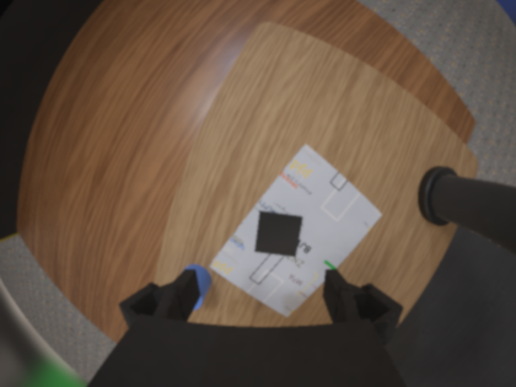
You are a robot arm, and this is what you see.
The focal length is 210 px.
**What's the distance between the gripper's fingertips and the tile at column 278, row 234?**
roughly 0.108m

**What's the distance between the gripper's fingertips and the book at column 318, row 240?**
roughly 0.128m

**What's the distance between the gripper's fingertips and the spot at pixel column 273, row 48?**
roughly 0.272m

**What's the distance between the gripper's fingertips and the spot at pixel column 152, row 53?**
roughly 0.333m

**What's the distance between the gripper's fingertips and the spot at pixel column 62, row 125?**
roughly 0.438m

